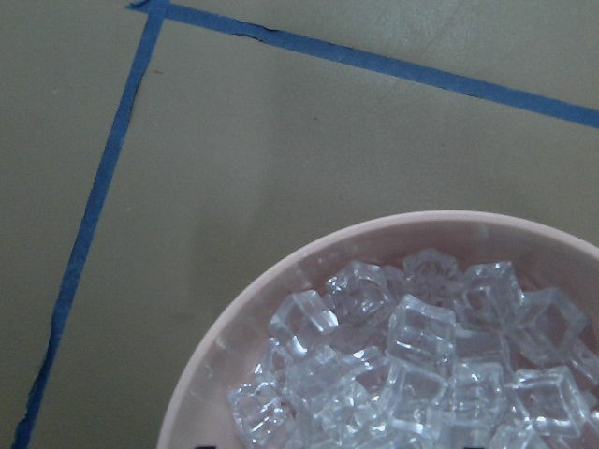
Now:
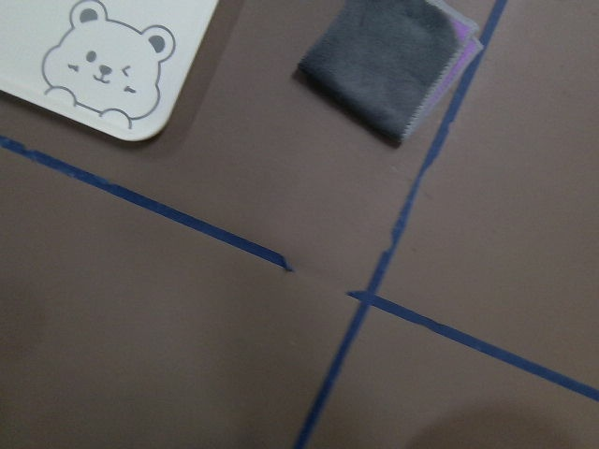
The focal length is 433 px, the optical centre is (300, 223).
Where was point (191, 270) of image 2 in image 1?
out of view
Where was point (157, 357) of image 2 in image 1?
out of view
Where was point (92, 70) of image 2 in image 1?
out of view
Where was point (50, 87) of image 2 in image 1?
out of view
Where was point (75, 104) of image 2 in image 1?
out of view
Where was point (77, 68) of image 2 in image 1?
out of view
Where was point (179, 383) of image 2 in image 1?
out of view
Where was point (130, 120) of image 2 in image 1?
out of view
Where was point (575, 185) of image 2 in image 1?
out of view
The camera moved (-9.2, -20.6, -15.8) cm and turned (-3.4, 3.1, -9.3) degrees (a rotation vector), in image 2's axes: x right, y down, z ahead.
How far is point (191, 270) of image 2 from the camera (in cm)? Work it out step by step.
Same point in image 1: out of view, so can't triangulate
Estimated depth: about 40.3 cm
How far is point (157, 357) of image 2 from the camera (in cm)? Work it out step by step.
Same point in image 1: out of view, so can't triangulate
Estimated depth: about 40.2 cm
